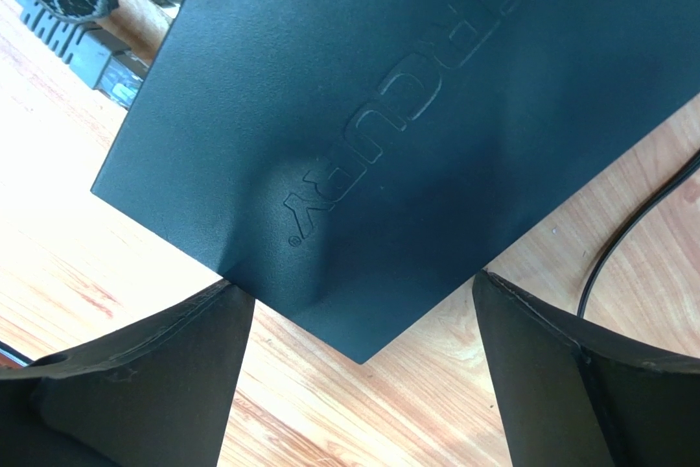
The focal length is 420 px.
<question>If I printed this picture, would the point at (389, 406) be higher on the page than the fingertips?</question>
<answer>No.</answer>
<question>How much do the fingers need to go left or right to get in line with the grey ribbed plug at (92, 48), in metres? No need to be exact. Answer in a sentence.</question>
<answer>The arm's lateral step to align the jaws with the grey ribbed plug at (92, 48) is 0.07 m to the left.</answer>
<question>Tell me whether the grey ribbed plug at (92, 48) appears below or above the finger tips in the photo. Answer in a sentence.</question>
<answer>The grey ribbed plug at (92, 48) appears above the finger tips in the photo.</answer>
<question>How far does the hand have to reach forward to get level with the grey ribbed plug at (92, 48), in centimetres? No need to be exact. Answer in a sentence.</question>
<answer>In the pointing direction, the distance still to close between the jaws and the grey ribbed plug at (92, 48) is 2 cm.</answer>
